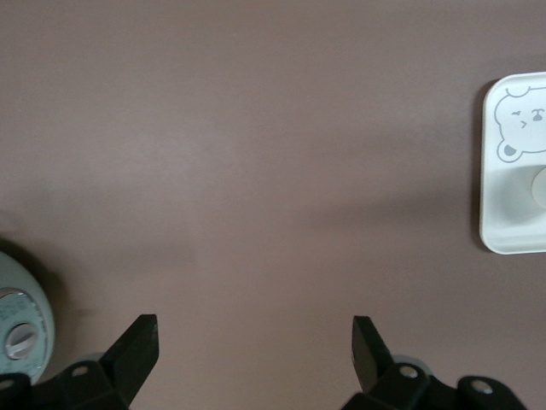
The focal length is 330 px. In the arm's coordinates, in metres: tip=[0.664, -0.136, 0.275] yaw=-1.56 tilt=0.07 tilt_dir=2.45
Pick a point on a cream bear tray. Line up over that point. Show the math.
Cream bear tray: at (513, 224)
Going straight down, the gripper lands at: (277, 226)
Gap right in the picture ~ 0.308 m
Gap up in the picture ~ -0.001 m
Picture right, in the arm's axes = (cos(yaw), sin(yaw)) = (cos(-1.56), sin(-1.56)) = (0.011, -1.000)
Picture up, in the arm's axes = (-sin(yaw), cos(yaw)) = (1.000, 0.011)
Move = gap right * picture right + gap up * picture up = 0.308 * (0.011, -1.000) + (-0.001) * (1.000, 0.011) = (0.002, -0.308) m
New position = tip + move = (0.664, -0.136) + (0.002, -0.308) = (0.666, -0.444) m
Length of the move = sqrt(0.002**2 + (-0.308)**2) = 0.308 m
Already lined up (within 0.02 m)? 0.308 >= 0.02, so no
